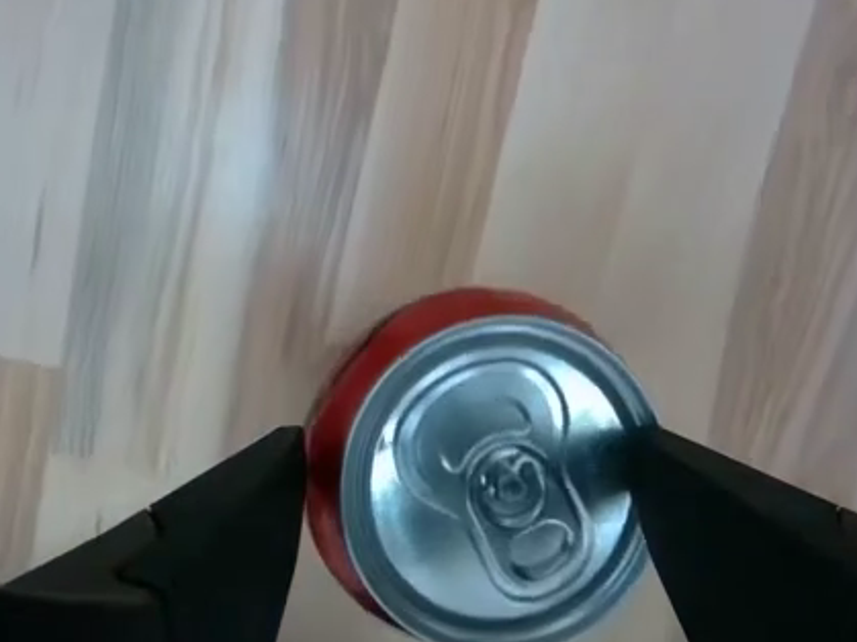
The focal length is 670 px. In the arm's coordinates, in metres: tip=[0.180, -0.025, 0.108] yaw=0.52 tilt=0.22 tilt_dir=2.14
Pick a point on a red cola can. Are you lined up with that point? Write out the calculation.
Red cola can: pixel (493, 487)
Going straight down, the gripper lands at: (468, 457)
Gap right in the picture ≈ 0.004 m
Gap up in the picture ≈ -0.003 m
Picture right, in the arm's axes = (cos(yaw), sin(yaw)) = (cos(0.52), sin(0.52)) = (0.868, 0.497)
Picture up, in the arm's axes = (-sin(yaw), cos(yaw)) = (-0.497, 0.868)
Move = gap right × picture right + gap up × picture up = 0.004 × (0.868, 0.497) + (-0.003) × (-0.497, 0.868) = (0.005, -0.001) m
New position = tip + move = (0.180, -0.025) + (0.005, -0.001) = (0.185, -0.026) m
Length of the move = √(0.005² + (-0.001)²) = 0.005 m
Lined up (within 0.02 m)? 0.005 < 0.02, so yes
